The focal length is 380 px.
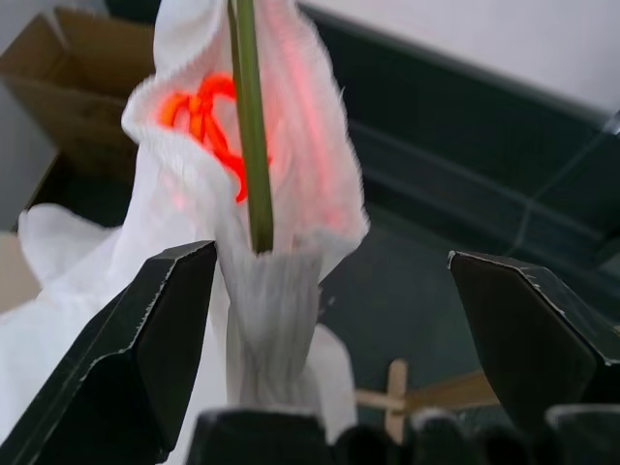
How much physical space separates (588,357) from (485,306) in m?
0.029

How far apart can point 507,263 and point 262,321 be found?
56 millimetres

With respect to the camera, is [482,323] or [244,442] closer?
[244,442]

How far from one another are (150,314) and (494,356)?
0.234ft

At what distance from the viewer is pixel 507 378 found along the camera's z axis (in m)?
0.078

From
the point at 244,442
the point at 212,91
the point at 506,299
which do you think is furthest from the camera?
the point at 212,91

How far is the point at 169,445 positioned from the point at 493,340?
6.9 cm

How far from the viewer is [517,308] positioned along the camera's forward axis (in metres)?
0.075

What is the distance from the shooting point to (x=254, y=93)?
0.326 feet

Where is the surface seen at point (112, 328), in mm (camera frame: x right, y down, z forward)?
(-31, 16, 62)

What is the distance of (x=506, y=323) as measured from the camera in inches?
3.10

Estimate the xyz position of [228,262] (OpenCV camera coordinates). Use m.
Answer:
(-0.018, 0.008, 0.090)

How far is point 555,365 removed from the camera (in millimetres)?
65

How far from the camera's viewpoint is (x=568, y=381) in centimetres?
6.2

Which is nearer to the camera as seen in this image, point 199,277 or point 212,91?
point 199,277

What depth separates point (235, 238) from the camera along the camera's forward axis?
0.091 metres

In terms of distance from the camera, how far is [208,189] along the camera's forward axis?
0.097 metres
